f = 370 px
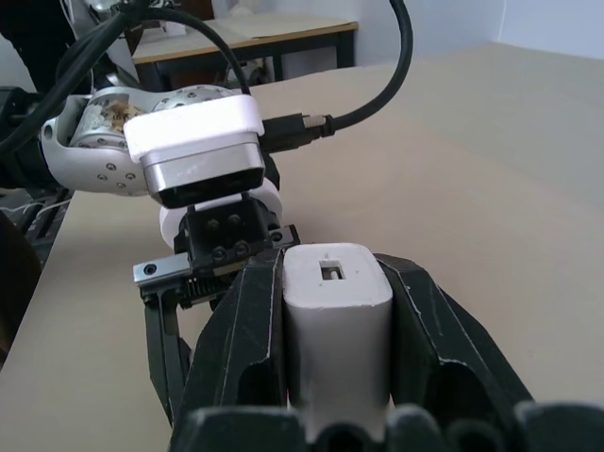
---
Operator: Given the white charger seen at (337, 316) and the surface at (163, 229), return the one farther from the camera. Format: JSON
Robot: {"value": "surface at (163, 229)"}
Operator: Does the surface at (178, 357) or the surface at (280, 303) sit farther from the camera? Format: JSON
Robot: {"value": "surface at (178, 357)"}
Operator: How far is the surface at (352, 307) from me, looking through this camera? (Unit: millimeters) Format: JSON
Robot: {"value_mm": 70}
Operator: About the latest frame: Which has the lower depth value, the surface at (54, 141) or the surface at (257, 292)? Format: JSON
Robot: {"value": "surface at (257, 292)"}
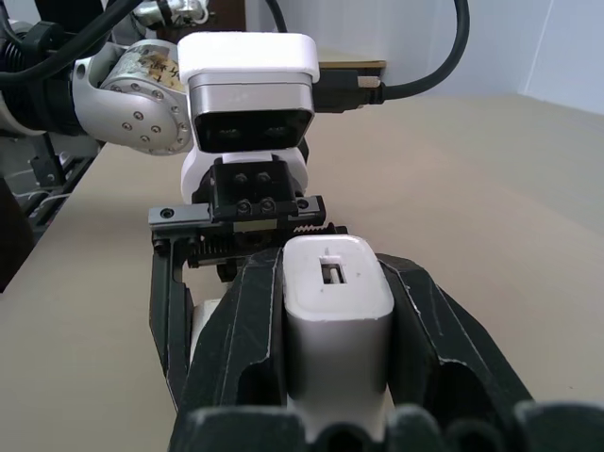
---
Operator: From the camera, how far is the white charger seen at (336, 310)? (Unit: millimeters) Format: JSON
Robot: {"value_mm": 71}
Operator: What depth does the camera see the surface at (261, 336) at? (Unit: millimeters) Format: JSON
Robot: {"value_mm": 60}
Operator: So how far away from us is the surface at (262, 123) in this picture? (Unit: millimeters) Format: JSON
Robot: {"value_mm": 135}
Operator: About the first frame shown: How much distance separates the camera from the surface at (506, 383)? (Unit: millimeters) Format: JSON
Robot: {"value_mm": 59}
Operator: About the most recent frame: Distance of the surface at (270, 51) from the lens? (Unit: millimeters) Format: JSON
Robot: {"value_mm": 124}
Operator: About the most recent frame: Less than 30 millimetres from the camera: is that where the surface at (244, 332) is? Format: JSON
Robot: {"value": false}
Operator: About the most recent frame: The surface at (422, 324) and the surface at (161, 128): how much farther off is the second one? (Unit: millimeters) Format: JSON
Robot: {"value_mm": 154}
